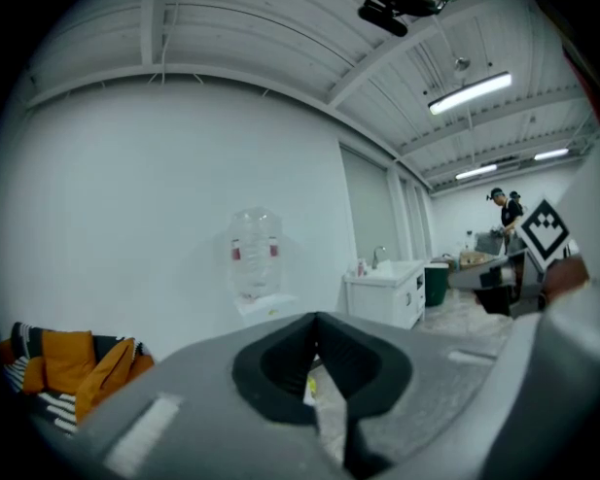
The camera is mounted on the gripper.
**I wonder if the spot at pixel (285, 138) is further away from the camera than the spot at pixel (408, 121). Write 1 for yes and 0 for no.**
0

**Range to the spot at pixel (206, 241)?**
0.91 meters or so.

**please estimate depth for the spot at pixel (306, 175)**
Depth: 1.40 meters.

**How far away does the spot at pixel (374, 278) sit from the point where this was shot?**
That's 1.17 meters.

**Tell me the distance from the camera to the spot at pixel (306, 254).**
1.27 meters or so.

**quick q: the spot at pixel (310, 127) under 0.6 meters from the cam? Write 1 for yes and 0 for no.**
0

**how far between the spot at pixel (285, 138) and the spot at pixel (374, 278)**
I get 1.61 meters.

